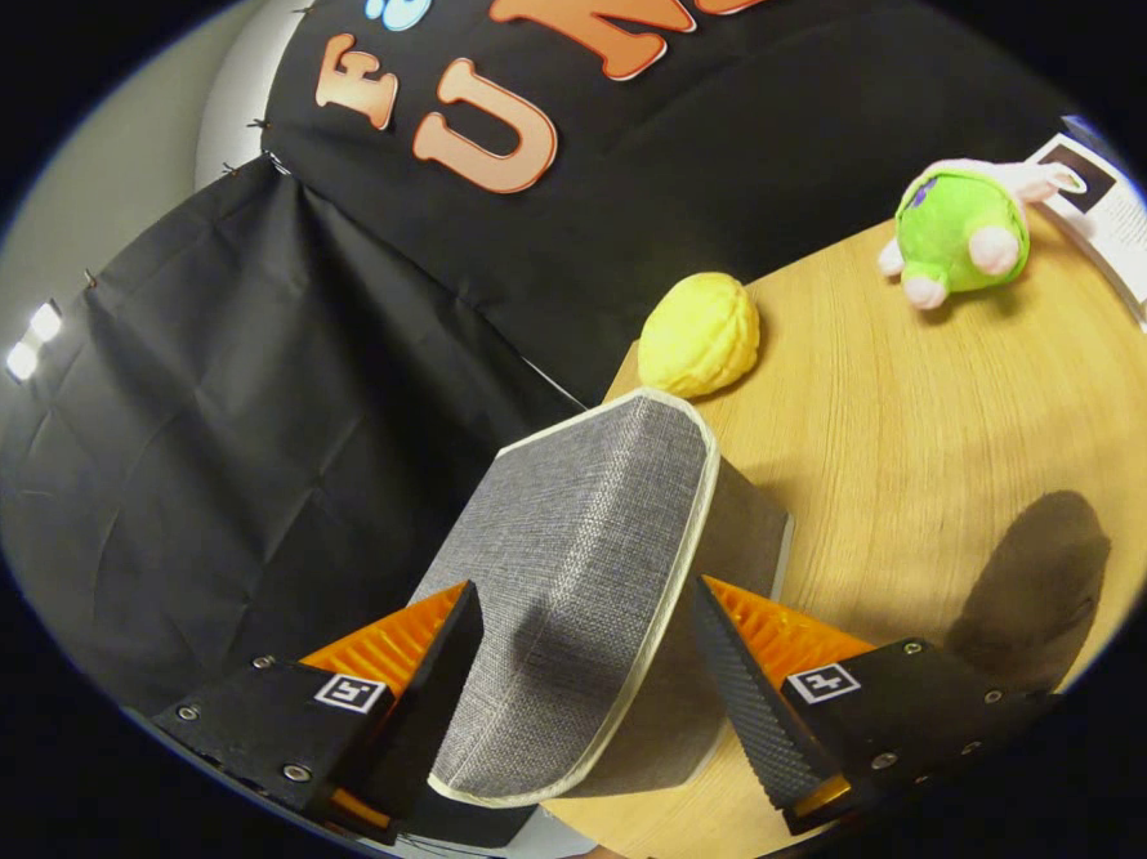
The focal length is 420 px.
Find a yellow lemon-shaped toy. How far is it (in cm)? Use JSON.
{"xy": [699, 334], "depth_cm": 43.7}
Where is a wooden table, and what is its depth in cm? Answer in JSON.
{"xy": [909, 447], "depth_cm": 24.1}
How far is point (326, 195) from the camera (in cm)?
88.3
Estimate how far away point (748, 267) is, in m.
0.64
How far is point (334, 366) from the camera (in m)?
0.80
